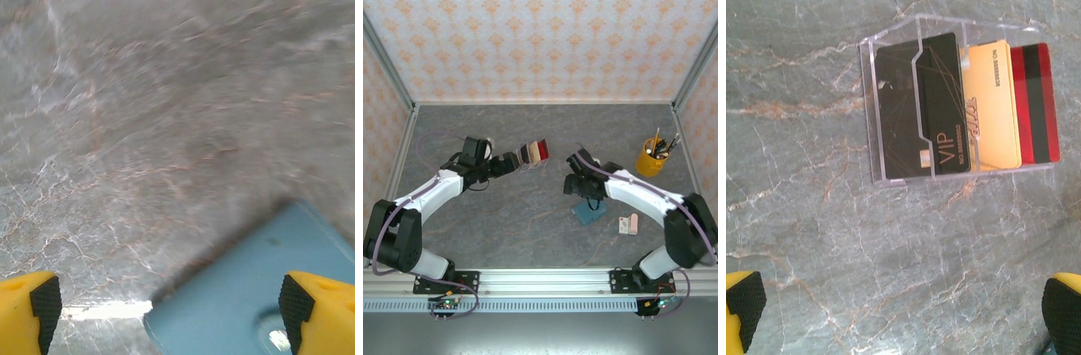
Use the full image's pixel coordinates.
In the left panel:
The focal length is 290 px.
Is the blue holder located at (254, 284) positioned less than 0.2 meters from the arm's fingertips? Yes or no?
yes
